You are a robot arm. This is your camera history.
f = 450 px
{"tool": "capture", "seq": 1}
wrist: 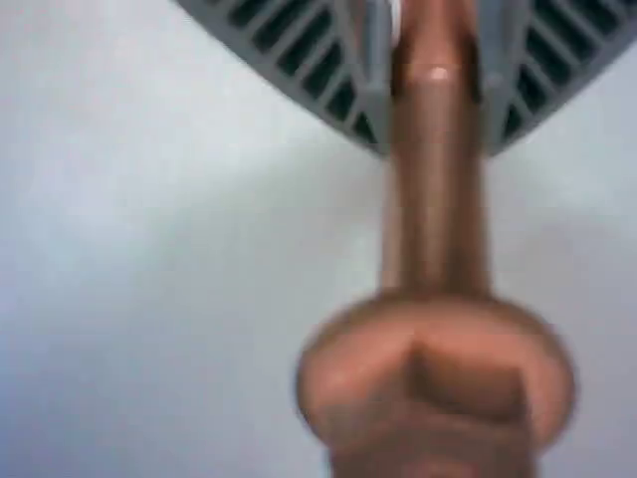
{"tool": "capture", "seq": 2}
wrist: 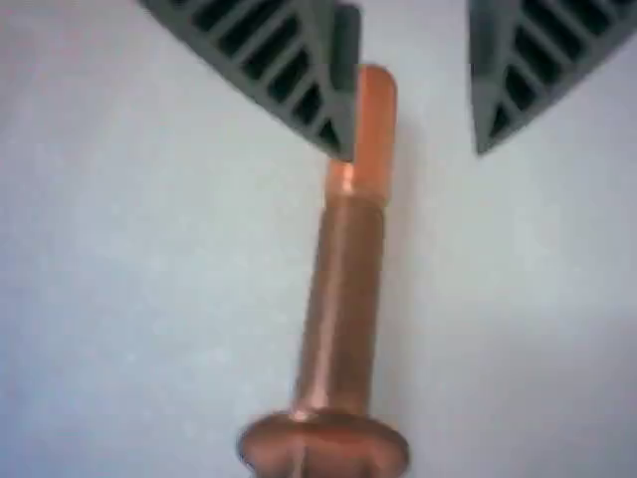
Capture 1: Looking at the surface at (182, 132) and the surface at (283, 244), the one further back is the surface at (283, 244).
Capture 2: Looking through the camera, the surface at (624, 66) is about 5.5 inches away.
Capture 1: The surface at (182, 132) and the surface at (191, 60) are 0.8 inches apart.
